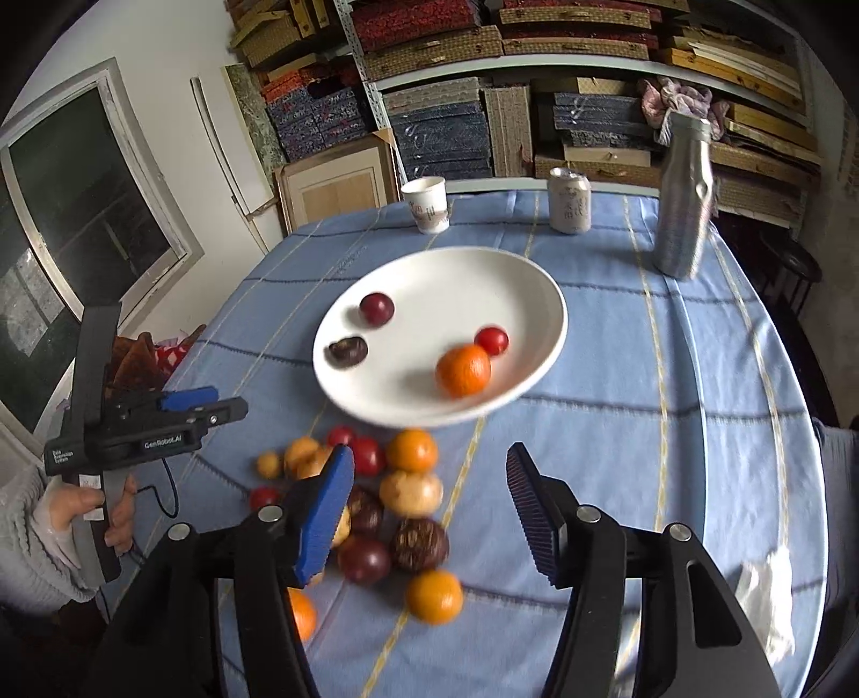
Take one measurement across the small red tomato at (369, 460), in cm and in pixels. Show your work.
Actual span ~ 3.0 cm
Endpoints: (364, 437), (372, 475)
Apparent span = sqrt((372 - 364)**2 + (475 - 437)**2) = 39 px
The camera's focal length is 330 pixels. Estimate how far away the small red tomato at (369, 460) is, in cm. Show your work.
Distance from the camera = focal length * actual span / apparent span = 330 * 3.0 / 39 = 25.4 cm
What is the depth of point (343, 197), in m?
1.291
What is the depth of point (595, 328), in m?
0.307
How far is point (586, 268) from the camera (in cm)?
37.2
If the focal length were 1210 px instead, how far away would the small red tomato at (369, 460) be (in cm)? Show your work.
Distance from the camera = focal length * actual span / apparent span = 1210 * 3.0 / 39 = 93.1 cm
